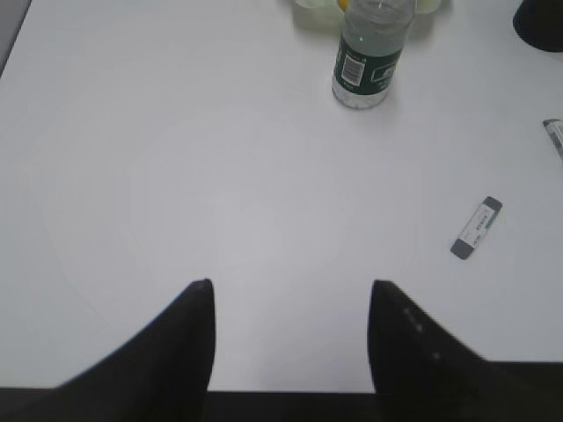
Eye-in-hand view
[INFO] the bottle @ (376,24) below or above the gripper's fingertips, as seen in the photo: above
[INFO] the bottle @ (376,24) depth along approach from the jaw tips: 28.5 centimeters
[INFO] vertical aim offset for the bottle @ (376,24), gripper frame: 7.9 centimeters up
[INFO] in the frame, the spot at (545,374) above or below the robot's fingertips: below
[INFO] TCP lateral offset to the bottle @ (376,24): 7.3 centimeters right
